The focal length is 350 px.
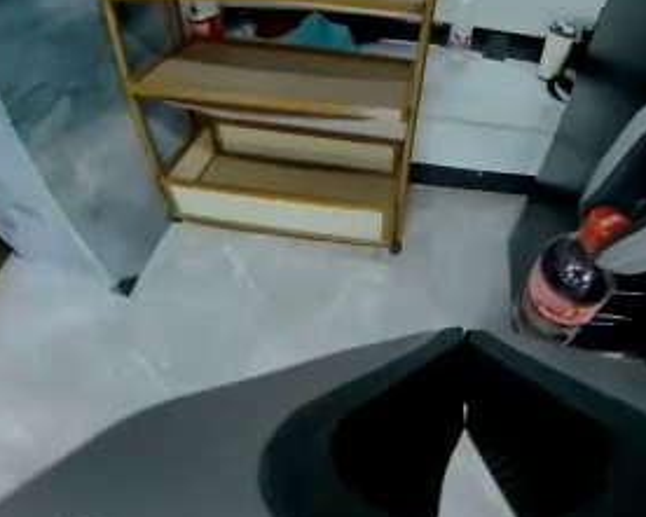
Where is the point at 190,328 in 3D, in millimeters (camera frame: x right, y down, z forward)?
(-337, 182, 970)

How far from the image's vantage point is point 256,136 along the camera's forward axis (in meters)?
1.181

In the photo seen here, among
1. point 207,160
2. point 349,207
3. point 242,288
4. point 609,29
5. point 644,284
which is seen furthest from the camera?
point 207,160

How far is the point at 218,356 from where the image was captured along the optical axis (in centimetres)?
91.9

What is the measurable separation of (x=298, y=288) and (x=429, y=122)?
1.989 feet

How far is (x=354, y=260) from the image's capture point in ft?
3.412

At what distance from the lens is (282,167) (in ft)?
4.020

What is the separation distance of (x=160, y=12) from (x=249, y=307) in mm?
802

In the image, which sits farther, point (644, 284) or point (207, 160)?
point (207, 160)

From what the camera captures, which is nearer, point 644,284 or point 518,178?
point 644,284

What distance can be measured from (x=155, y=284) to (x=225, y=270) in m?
0.204

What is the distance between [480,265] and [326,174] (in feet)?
1.920

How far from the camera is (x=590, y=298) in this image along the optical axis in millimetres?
198

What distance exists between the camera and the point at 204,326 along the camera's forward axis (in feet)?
3.184

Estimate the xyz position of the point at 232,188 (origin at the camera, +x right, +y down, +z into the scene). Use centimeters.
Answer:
(-24.4, -17.8, 97.7)

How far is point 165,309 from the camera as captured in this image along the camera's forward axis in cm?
100.7

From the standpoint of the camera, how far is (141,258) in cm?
106.7

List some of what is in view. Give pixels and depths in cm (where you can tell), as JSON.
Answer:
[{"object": "grey metal panel", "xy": [31, 108]}, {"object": "bottle", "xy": [567, 286], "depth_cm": 20.4}]
